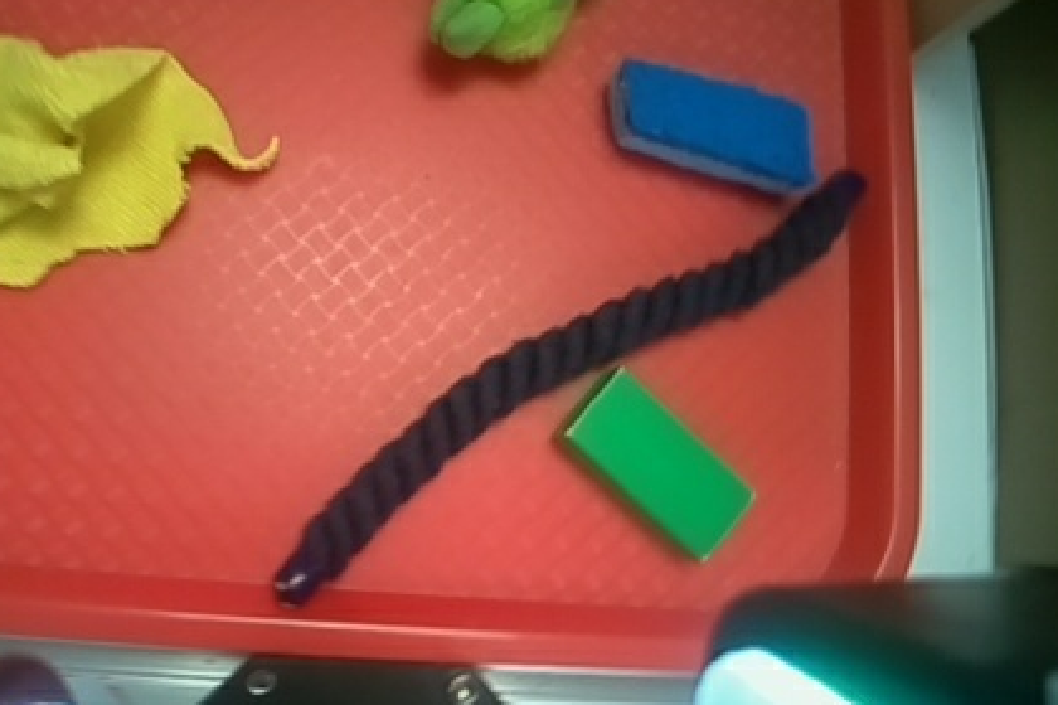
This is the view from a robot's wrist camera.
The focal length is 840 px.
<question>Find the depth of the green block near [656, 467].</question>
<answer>Depth: 26.4 cm.</answer>
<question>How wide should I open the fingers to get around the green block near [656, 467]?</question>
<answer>I'd say 3.1 cm.</answer>
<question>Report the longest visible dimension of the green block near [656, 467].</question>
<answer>6.3 cm, roughly.</answer>
